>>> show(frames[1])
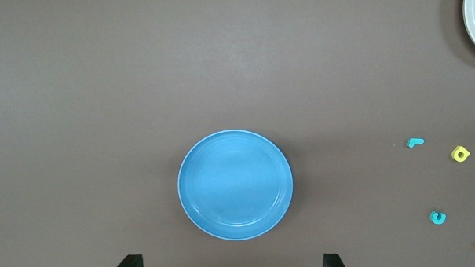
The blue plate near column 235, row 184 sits 0.38 metres from the gripper's fingertips.
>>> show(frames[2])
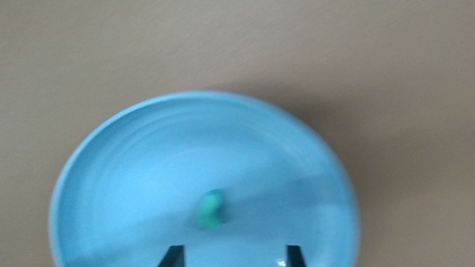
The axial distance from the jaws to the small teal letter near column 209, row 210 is 0.05 metres.
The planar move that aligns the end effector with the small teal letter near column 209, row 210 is 0.02 metres to the left and 0.01 metres up.
